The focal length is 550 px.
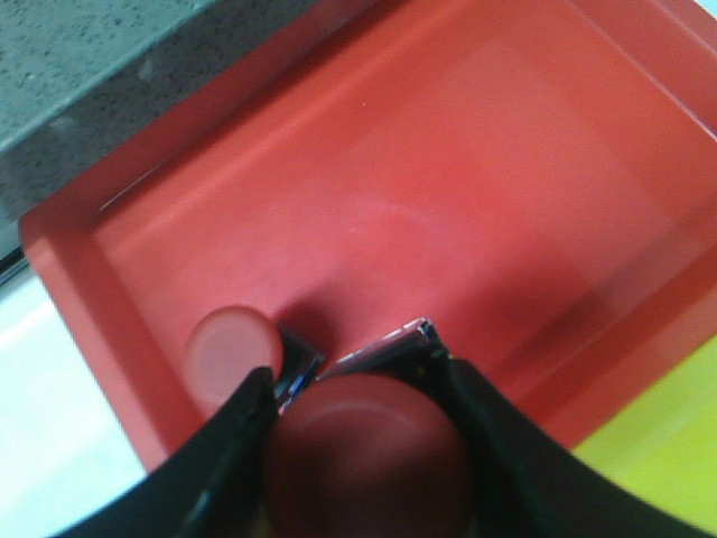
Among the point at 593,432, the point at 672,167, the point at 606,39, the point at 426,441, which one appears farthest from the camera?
the point at 606,39

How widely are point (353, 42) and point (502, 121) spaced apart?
0.096m

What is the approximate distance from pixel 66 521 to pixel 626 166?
1.081ft

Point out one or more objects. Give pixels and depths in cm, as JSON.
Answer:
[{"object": "red tray", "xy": [448, 169], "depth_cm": 28.8}, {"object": "yellow tray", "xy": [660, 448], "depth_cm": 24.6}, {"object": "red button", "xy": [370, 460], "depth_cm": 8.5}]

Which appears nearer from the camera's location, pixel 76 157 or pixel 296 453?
pixel 296 453

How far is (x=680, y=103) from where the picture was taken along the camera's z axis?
27.7cm

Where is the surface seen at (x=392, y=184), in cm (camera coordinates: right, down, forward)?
(2.0, -3.8, 29.2)

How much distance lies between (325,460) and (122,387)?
0.205 m

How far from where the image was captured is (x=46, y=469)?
0.939ft

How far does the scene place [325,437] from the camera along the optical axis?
3.42 inches

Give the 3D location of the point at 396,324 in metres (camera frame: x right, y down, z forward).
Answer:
(0.020, 0.034, 0.274)

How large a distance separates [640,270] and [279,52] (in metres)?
0.208

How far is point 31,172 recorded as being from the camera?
241mm

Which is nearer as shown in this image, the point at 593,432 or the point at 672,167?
the point at 593,432

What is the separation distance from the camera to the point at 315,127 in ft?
1.005

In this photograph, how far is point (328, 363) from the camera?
274mm

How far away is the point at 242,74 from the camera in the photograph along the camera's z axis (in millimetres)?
282

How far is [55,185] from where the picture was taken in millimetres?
257
